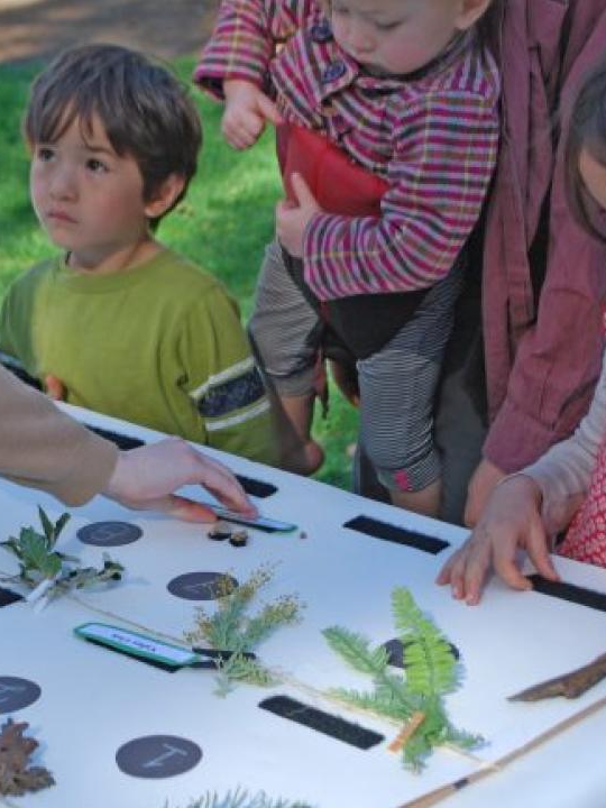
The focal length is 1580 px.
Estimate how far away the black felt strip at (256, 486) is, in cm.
176.9
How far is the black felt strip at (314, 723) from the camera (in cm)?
124.7
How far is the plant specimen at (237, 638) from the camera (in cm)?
140.1
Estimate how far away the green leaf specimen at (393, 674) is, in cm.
128.0
